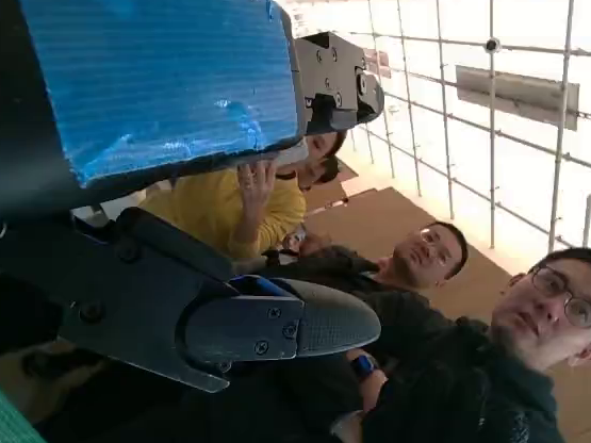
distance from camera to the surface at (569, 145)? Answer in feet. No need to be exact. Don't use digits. nine feet
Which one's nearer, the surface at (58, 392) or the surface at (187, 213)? the surface at (187, 213)
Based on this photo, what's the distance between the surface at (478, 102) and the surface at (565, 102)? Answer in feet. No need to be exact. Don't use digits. three feet
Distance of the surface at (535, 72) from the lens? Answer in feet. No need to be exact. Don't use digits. nine feet
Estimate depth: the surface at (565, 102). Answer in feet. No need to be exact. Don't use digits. nine feet
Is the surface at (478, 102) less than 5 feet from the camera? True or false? false
